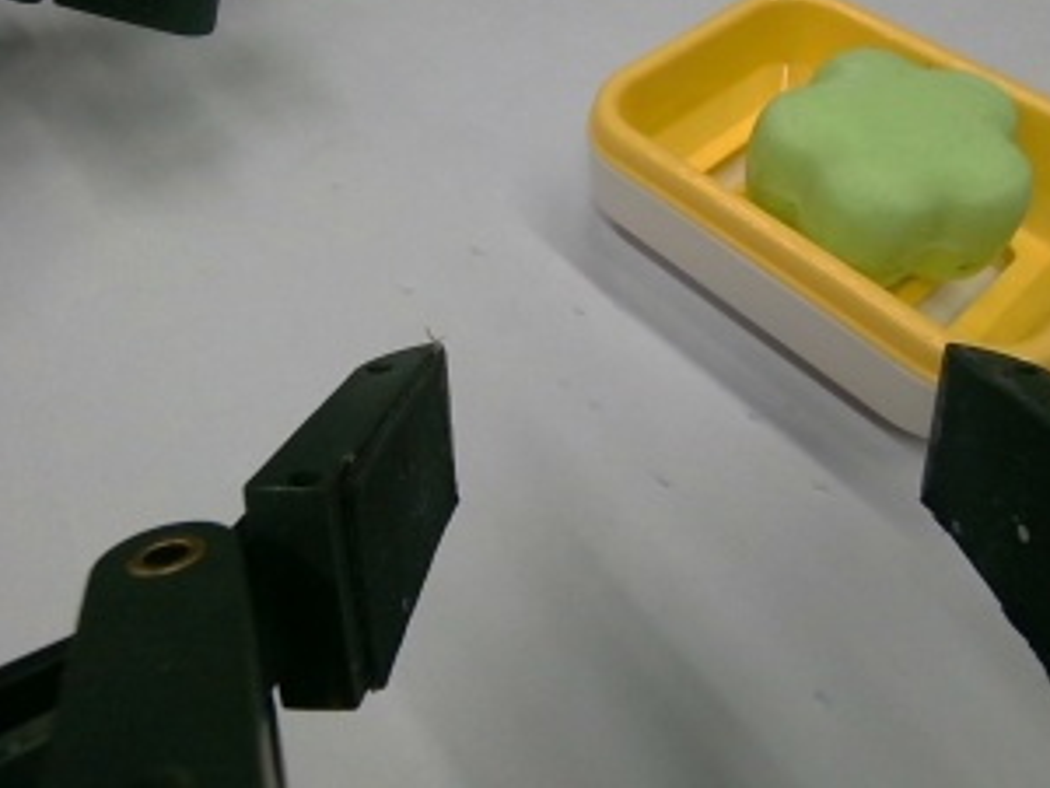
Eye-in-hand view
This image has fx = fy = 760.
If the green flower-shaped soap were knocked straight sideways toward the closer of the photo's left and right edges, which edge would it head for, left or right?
right
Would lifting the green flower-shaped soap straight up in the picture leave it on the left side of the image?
no
